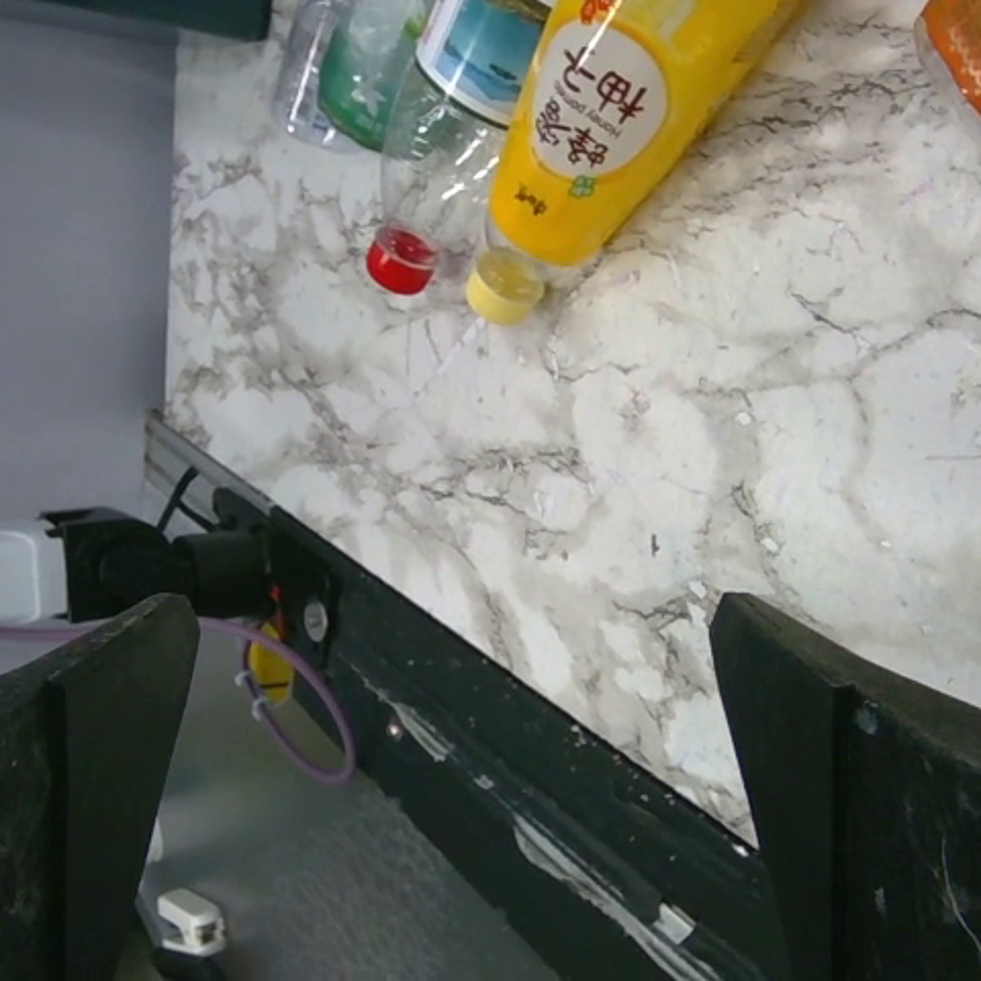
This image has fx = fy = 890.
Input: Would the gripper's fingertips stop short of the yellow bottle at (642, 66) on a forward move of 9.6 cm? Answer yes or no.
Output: yes
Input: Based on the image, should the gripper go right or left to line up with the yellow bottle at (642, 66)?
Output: right
